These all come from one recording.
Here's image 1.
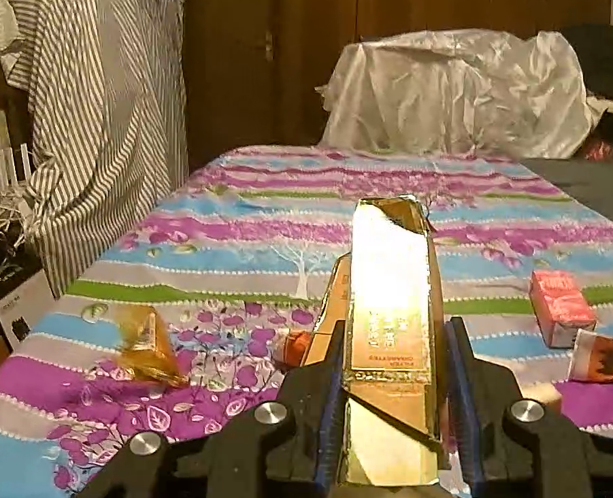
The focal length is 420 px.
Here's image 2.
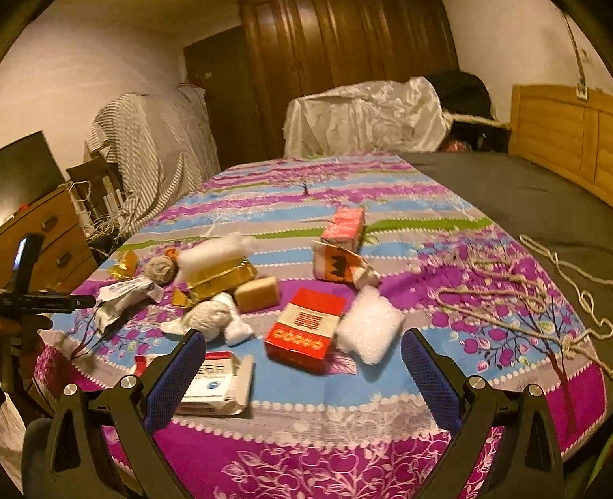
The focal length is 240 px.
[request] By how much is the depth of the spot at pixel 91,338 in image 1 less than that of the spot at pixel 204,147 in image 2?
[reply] 64.1 inches.
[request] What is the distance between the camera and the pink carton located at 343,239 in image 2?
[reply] 14.0 inches.
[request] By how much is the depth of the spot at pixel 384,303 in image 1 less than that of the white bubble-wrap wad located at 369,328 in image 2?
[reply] 4.3 inches.
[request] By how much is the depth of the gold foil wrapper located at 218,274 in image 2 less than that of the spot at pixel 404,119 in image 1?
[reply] 50.3 inches.
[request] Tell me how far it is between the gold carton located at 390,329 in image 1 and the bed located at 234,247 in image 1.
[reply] 22.4 inches.
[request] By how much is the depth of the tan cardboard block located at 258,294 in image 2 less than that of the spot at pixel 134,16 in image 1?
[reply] 54.6 inches.
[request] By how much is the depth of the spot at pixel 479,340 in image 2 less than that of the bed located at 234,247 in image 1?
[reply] 17.8 inches.
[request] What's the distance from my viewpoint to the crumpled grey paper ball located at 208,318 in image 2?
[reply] 9.2 inches.
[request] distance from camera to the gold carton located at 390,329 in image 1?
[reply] 3.9 inches.
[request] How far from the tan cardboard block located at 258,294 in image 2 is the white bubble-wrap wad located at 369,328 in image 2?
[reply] 5.3 inches.
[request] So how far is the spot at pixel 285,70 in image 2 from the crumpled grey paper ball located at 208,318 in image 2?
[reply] 86.5 inches.
